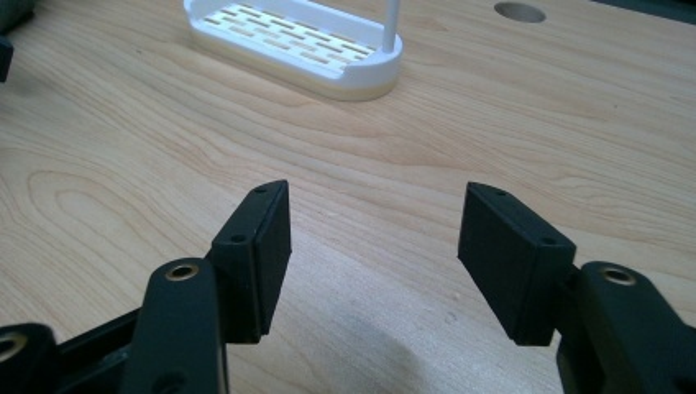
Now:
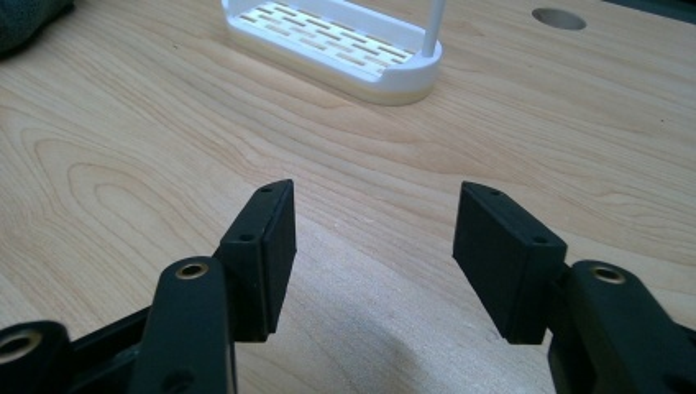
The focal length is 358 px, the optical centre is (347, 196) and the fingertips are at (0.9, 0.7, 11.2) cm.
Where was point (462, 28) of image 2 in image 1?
[426, 24]
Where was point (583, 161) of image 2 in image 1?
[540, 148]
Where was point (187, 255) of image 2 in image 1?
[166, 257]
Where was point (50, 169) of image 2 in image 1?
[8, 178]
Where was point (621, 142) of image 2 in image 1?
[576, 127]
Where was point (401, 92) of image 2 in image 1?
[365, 88]
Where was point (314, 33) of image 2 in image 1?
[278, 33]
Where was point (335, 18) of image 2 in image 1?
[299, 18]
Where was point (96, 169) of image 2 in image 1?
[56, 176]
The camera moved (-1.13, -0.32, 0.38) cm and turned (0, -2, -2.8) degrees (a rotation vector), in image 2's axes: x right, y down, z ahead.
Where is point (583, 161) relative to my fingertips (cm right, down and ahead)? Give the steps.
Match in image 1: (540, 148)
Lens distortion: small
Corrected for the turn = (540, 148) rotated by (0, 2, 2.8) degrees = (559, 157)
Shift in x = 559 − 583 = -24 px
Pixels from centre = 559 − 347 = 212 px
Depth = (focal length × move right − pixels from centre × move ahead) ÷ shift = (358 × (-1.13) − 212 × 0.38) ÷ (-24) = (-404.54 − 80.56) ÷ (-24) = -485.1 ÷ (-24) = 20.2 cm
Right of the camera ≈ 13.5 cm
Down from the camera ≈ -2.0 cm
Offset = (right, down, depth) − fingertips = (13.5, -2.0, 20.2) − (0.9, 0.7, 11.2) = (12.6, -2.7, 9.0) cm
Is that point where the fingertips would close? no
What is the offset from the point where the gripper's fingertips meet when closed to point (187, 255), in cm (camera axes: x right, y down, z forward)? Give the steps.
Match in image 1: (166, 257)
Lens distortion: small
Corrected for the turn = (166, 257) rotated by (0, 2, 2.8) degrees = (179, 248)
Shift in x = 179 − 187 = -8 px, too small to triangulate
Estimated depth ≈ 14.4 cm
Right of the camera = (x − centre x) × depth ÷ focal length = (187 − 347) × 14.4 ÷ 358 = -6.4 cm
Down from the camera = (y − centre y) × depth ÷ focal length = (255 − 196) × 14.4 ÷ 358 = 2.4 cm
Offset = (right, down, depth) − fingertips = (-6.4, 2.4, 14.4) − (0.9, 0.7, 11.2) = (-7.3, 1.7, 3.2) cm
Is that point where the fingertips would close? no
